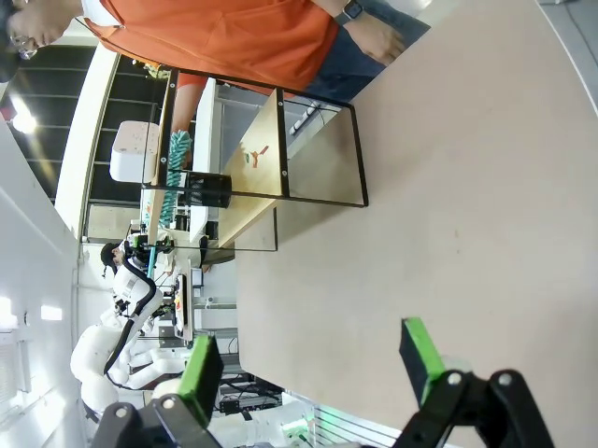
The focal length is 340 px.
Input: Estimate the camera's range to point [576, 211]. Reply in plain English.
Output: Seen from the camera, point [576, 211] lies at a depth of 0.249 m.
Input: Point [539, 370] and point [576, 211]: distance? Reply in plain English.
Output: As the crow flies, point [539, 370] to point [576, 211] is 0.169 m.
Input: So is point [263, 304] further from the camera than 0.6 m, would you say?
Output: Yes.
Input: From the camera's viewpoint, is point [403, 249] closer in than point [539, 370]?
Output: No.
